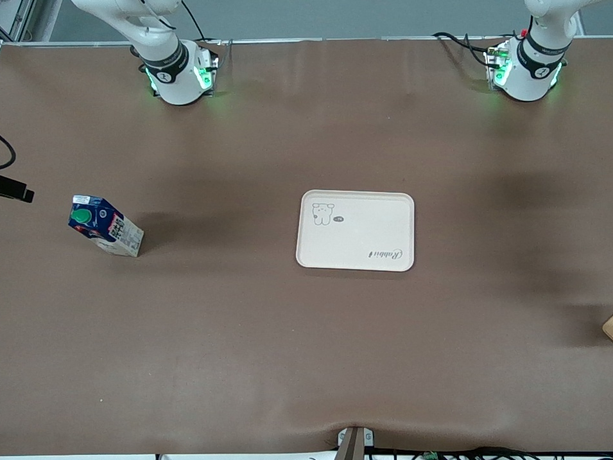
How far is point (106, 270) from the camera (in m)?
1.108
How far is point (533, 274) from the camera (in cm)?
108.1
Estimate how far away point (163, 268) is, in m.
1.108
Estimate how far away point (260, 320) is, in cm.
105.4
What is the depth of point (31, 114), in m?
1.284
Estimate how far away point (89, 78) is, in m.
1.329
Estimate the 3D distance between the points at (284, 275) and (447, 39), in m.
0.907
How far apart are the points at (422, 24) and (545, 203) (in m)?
1.674
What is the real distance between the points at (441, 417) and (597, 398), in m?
0.366
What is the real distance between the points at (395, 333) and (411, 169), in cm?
45.6
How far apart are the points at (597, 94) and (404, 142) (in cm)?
60.8
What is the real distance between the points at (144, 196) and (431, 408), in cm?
93.6
